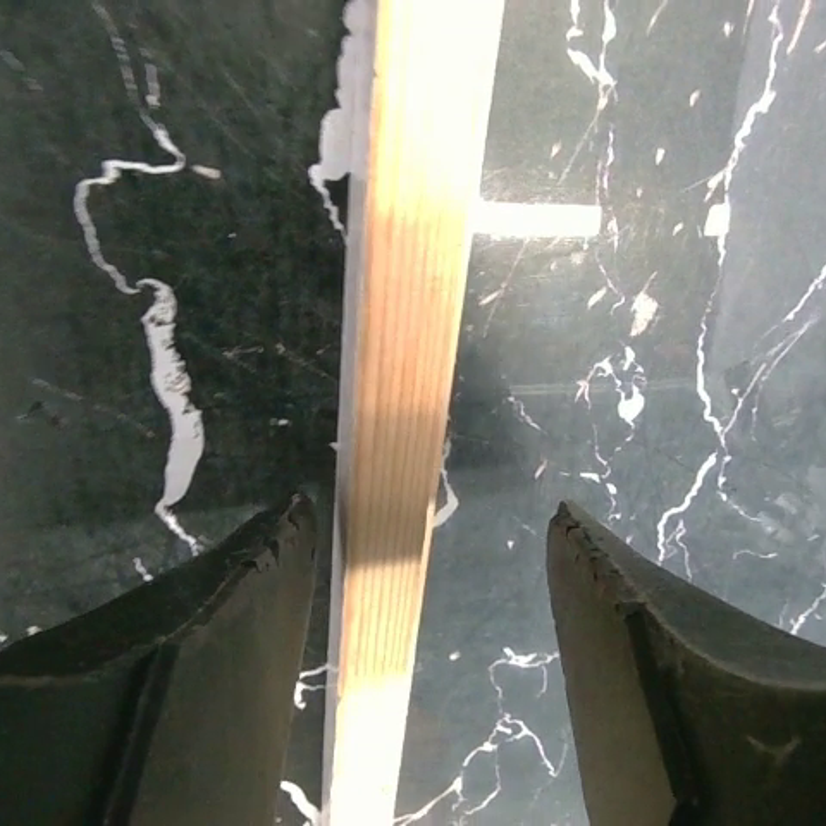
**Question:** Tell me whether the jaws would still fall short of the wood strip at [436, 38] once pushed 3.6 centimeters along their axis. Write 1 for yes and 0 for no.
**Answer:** 0

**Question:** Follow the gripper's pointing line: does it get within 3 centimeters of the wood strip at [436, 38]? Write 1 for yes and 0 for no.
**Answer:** 0

